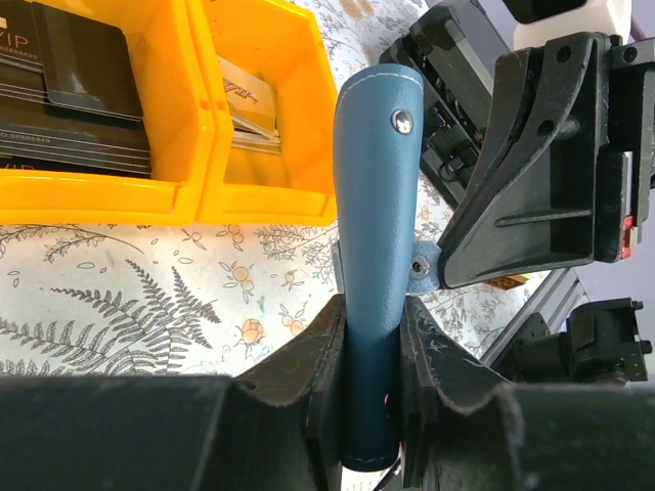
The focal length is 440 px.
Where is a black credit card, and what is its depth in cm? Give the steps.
Pixel: (83, 45)
Opposite edges: (43, 68), (128, 53)
Apparent size = sqrt((128 - 43)**2 + (68 - 53)**2) = 86 px
Physical size ~ 5.7 cm
Distance from the camera = focal length * physical size / apparent size = 440 * 5.7 / 86 = 29.2 cm
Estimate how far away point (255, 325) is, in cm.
32.3
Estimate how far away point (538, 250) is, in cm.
20.7
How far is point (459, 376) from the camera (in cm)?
7.9
